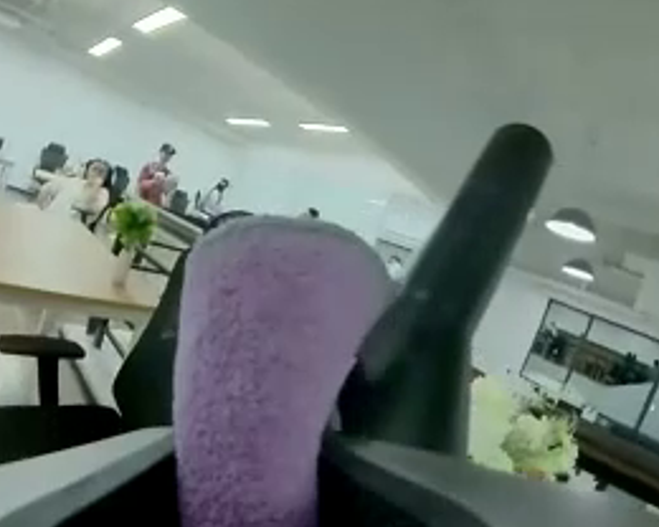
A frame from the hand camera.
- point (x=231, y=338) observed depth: 9 centimetres
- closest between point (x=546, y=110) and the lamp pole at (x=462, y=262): the lamp pole at (x=462, y=262)
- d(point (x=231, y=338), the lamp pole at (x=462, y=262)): 13 centimetres
